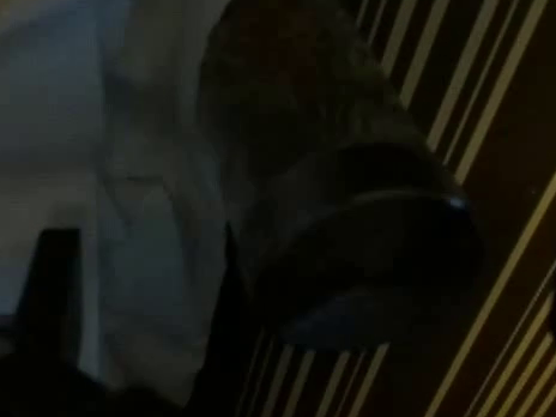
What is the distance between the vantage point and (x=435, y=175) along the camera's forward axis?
162mm

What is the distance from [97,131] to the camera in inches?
6.26

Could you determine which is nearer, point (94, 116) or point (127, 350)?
point (94, 116)

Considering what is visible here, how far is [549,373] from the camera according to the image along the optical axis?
37.5cm

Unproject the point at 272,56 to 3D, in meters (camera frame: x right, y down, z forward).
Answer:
(-0.001, -0.032, 0.188)

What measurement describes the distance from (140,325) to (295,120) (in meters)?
0.126

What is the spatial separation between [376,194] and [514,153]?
0.461 ft

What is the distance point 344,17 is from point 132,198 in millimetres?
75

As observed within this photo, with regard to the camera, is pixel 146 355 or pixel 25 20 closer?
pixel 25 20

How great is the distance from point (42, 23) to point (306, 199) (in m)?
0.056

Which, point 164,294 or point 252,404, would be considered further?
point 252,404

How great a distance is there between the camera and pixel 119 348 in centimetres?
28.3

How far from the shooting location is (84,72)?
0.151 m

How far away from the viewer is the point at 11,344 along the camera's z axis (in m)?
0.113

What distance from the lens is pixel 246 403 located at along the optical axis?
1.122 ft

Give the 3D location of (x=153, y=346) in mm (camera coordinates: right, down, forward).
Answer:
(-41, 46, 287)

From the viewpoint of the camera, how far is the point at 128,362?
291 mm

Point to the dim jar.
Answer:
(342,149)
